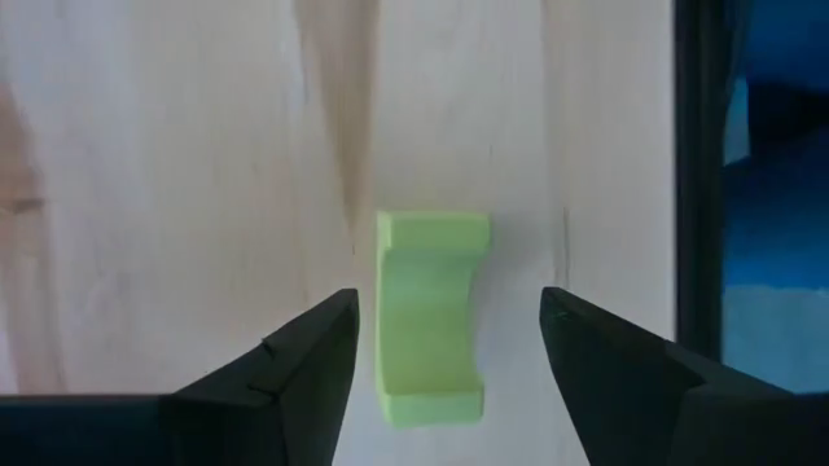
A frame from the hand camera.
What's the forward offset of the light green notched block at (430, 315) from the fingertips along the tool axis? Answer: 24 millimeters
